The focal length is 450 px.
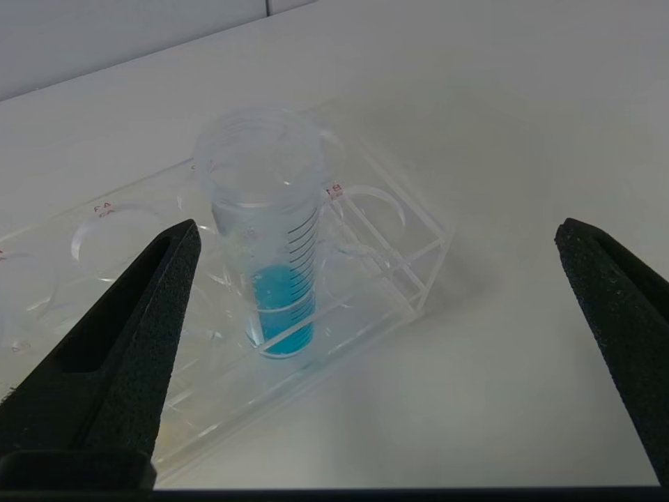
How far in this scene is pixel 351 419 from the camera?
197mm

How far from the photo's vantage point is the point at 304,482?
0.599 feet

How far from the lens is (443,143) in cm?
29.1

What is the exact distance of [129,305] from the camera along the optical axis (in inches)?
3.50

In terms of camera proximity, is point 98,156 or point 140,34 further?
point 140,34

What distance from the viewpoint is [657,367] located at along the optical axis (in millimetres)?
79

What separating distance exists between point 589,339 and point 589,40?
0.278 metres

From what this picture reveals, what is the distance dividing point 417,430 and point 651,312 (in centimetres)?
13.4

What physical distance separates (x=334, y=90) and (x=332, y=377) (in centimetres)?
20.1

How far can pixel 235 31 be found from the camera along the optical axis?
1.122 ft

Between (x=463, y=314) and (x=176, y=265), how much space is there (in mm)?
163

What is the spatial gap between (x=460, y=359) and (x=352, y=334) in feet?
0.173

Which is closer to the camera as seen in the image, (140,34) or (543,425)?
(543,425)

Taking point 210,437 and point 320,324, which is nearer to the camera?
point 210,437

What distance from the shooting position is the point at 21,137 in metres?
0.274

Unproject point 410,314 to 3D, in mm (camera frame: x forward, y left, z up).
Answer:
(225, -38, -32)

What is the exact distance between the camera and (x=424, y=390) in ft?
0.673

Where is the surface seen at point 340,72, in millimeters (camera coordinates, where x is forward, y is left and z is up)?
(324, -4, 129)

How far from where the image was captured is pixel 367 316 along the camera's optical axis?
0.731 feet

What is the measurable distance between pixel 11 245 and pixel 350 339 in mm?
182

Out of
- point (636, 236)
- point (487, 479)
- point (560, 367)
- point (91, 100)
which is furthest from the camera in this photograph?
point (91, 100)

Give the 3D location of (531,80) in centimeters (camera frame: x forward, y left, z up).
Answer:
(33.3, -14.9, 12.8)

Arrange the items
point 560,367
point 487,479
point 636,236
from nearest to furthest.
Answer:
point 487,479
point 560,367
point 636,236
